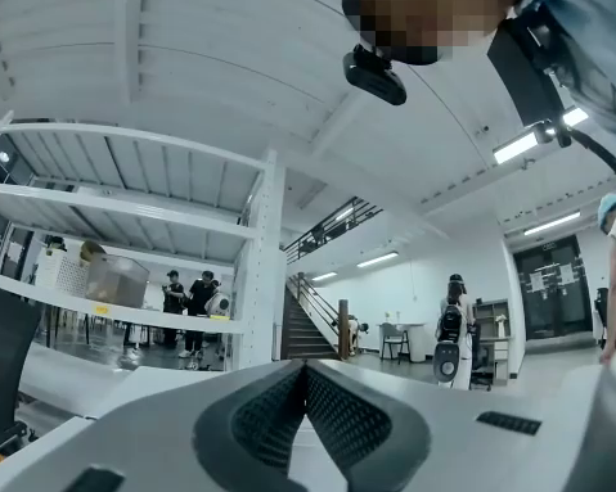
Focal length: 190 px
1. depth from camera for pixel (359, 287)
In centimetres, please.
Seen from the camera, pixel (359, 287) lies at a depth of 484.1 cm.
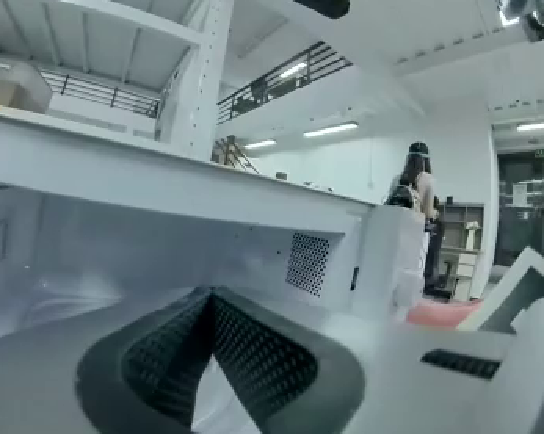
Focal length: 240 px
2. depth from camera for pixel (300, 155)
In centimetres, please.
Seen from the camera, pixel (300, 155) lies at a depth of 497.1 cm.
